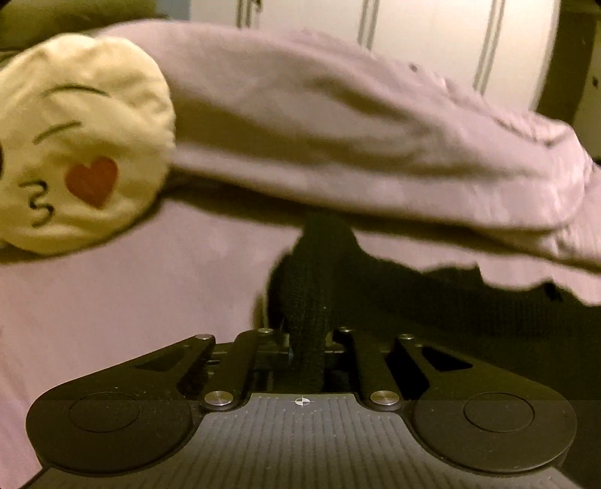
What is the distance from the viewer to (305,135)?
0.900ft

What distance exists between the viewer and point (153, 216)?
0.304 metres

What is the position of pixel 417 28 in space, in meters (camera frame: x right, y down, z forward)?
(0.698, -1.312, 1.191)

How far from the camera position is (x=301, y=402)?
0.198 feet

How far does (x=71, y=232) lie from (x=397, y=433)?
331 millimetres

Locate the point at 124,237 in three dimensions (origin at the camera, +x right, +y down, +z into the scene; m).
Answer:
(-0.199, -0.011, 0.274)

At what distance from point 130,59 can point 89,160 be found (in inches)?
4.17

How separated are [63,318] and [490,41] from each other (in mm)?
2131

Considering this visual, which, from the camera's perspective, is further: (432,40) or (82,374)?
(432,40)

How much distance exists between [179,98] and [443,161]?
303mm

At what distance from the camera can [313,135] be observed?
27.4 centimetres

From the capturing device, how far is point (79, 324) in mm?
191

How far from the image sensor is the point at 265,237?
11.89 inches

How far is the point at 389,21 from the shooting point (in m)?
1.211

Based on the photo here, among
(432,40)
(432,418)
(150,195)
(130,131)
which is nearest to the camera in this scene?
(432,418)

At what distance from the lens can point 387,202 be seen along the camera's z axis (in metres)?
0.301

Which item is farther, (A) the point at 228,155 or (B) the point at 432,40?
(B) the point at 432,40

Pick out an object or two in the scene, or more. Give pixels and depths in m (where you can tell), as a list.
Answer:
- heaped purple duvet (357, 143): 0.277 m
- black knit sweater (432, 301)
- yellow kiss-face pillow (75, 151): 0.191 m
